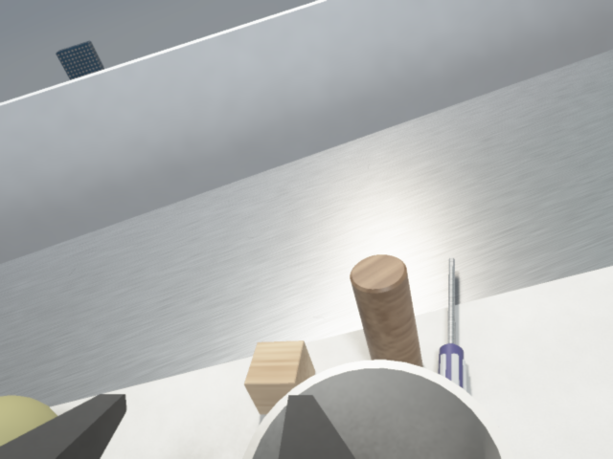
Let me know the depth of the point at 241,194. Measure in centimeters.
Roughly 50.0 centimeters from the viewpoint.
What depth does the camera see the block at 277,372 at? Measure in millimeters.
Maybe 242 millimeters.
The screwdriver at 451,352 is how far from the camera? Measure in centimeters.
About 24.2 centimeters.
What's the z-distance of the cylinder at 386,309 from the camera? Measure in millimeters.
Maybe 213 millimeters.
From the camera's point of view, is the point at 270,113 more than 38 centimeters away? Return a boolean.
true
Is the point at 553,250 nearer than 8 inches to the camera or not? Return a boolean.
false
